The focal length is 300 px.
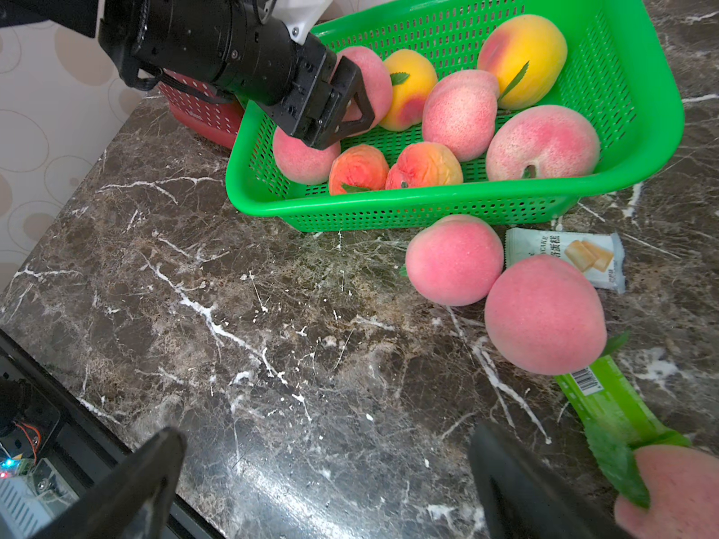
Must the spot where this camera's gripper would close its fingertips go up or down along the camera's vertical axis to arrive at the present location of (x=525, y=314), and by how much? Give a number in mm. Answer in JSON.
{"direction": "up", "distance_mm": 21}

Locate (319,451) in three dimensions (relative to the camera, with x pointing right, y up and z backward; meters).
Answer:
(-0.039, -0.158, -0.280)

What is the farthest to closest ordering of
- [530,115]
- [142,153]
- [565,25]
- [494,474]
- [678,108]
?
[142,153] > [565,25] > [530,115] > [678,108] > [494,474]

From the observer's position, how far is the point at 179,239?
433 mm

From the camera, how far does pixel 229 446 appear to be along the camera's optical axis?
11.78 inches

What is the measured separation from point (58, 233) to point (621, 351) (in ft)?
2.731

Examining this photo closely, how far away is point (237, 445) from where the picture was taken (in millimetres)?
298

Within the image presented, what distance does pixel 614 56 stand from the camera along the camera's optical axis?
275 mm

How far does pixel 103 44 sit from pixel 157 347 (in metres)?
0.320

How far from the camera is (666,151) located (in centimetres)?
21.5

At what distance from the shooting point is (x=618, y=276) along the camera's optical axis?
0.887 ft

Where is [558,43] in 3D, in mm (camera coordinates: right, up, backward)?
(192, 206, -314)

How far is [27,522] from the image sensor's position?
0.310 metres

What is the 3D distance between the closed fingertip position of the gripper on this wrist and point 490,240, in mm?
198

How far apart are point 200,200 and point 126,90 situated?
473mm

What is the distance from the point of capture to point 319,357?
0.315 meters

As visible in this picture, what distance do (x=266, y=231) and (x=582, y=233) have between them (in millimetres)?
341

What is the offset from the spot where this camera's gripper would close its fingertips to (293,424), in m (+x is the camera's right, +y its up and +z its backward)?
(-0.057, -0.093, -0.199)

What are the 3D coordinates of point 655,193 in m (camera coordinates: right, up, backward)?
(0.268, 0.065, -0.305)

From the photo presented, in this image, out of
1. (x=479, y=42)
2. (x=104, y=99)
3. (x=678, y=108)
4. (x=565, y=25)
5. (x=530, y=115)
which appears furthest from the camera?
(x=104, y=99)

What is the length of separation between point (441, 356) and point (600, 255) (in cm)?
15.5

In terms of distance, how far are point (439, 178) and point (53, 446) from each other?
545mm

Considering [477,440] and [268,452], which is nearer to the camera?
[477,440]

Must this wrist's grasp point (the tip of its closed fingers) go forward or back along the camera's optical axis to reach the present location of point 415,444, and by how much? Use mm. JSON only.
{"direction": "forward", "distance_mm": 172}

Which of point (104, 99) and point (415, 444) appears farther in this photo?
point (104, 99)

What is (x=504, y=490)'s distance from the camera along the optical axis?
0.275ft

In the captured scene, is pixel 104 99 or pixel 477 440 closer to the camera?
pixel 477 440
